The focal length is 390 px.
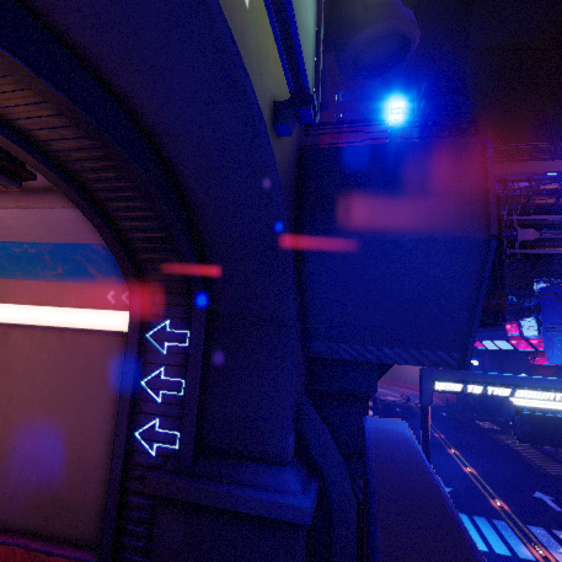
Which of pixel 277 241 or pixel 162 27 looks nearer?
pixel 162 27

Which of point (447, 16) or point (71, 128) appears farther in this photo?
point (447, 16)

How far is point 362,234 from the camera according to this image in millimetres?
10954

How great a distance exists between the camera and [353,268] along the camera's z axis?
11.6 metres

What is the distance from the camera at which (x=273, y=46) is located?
792 cm

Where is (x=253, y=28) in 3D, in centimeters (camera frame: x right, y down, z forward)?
(-48, -432, 646)

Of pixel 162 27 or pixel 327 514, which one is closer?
pixel 162 27

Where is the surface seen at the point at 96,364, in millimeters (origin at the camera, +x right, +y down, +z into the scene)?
(-6118, 2731, 12652)

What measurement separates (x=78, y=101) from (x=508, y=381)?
39.1ft

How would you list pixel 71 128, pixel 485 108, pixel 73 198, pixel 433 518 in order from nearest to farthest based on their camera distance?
pixel 433 518 → pixel 71 128 → pixel 73 198 → pixel 485 108

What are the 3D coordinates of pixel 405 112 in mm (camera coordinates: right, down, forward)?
(23002, -31853, 74539)

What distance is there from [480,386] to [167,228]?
9.31m

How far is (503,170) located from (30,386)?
26.9 meters

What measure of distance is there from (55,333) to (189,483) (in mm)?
6834

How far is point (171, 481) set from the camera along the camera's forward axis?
34.4 feet

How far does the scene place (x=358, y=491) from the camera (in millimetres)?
13342

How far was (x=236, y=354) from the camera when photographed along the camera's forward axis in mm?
11394

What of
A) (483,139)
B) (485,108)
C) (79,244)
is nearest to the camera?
(483,139)

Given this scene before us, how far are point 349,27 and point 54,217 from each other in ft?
34.7

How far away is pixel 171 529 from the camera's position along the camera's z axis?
416 inches

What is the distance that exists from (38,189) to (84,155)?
3583 millimetres

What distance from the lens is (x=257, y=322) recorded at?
1142 cm

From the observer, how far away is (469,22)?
65035 mm
